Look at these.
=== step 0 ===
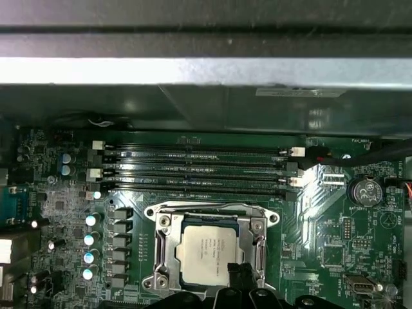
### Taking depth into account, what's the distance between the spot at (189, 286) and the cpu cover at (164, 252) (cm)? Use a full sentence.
Measured in 3D, the distance from the spot at (189, 286) to the cpu cover at (164, 252) is 3.1 centimetres.

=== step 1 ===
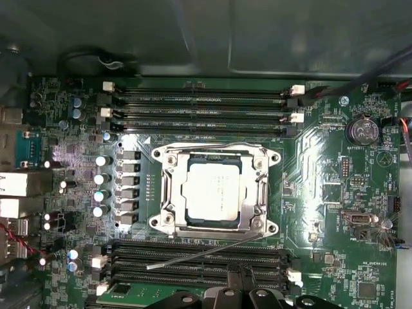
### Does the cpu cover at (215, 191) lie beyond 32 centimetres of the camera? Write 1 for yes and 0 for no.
0

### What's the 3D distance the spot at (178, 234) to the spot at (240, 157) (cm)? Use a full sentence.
The distance from the spot at (178, 234) to the spot at (240, 157) is 7.9 centimetres.

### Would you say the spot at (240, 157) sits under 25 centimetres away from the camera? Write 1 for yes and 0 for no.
1

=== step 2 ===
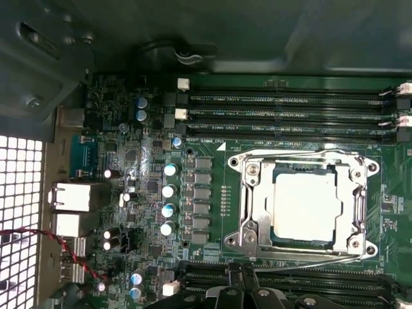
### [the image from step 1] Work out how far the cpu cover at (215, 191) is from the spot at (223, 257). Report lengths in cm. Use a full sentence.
From the cpu cover at (215, 191) to the spot at (223, 257) it is 5.3 centimetres.

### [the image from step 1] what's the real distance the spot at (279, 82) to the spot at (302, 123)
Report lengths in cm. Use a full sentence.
The distance separating the spot at (279, 82) and the spot at (302, 123) is roughly 3.7 centimetres.

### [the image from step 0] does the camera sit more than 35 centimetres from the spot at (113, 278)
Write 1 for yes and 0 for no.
0

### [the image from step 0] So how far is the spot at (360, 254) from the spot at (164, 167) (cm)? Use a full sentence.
A string stretched from the spot at (360, 254) to the spot at (164, 167) would measure 16.1 centimetres.

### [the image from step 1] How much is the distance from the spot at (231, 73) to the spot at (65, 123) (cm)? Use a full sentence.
The Euclidean distance from the spot at (231, 73) to the spot at (65, 123) measures 14.2 centimetres.

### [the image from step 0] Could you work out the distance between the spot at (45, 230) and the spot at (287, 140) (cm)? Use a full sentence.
The segment joining the spot at (45, 230) and the spot at (287, 140) has a length of 20.4 centimetres.

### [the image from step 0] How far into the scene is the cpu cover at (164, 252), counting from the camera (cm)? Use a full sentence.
Along the camera's viewing axis, the cpu cover at (164, 252) is 19.2 centimetres out.

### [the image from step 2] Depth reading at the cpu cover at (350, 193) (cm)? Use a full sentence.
The camera is separated from the cpu cover at (350, 193) by 16.8 centimetres.

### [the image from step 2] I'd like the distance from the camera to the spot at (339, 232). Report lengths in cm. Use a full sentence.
The range from the camera to the spot at (339, 232) is 16.7 centimetres.

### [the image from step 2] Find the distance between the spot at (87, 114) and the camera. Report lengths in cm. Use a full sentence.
Looking through the camera, the spot at (87, 114) is about 17.0 centimetres away.

